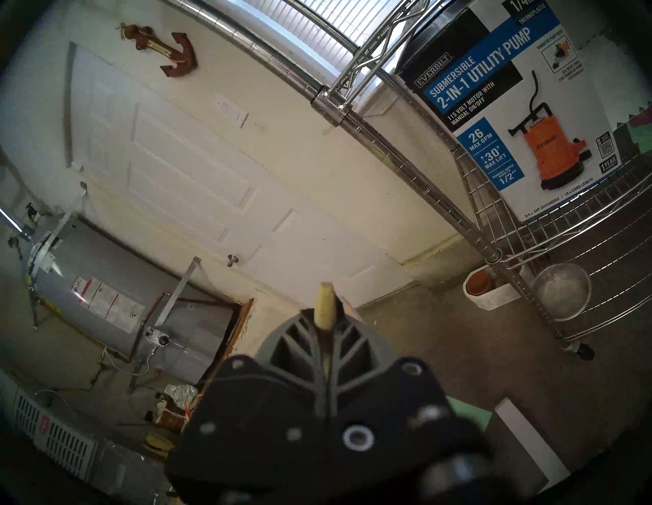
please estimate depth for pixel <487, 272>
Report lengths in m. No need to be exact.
0.96
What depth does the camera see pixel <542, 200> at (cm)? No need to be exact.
34
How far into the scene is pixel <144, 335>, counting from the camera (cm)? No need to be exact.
134
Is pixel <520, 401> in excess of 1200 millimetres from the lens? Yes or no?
No
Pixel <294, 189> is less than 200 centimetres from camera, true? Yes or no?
Yes
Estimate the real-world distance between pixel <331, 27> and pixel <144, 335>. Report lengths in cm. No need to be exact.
173
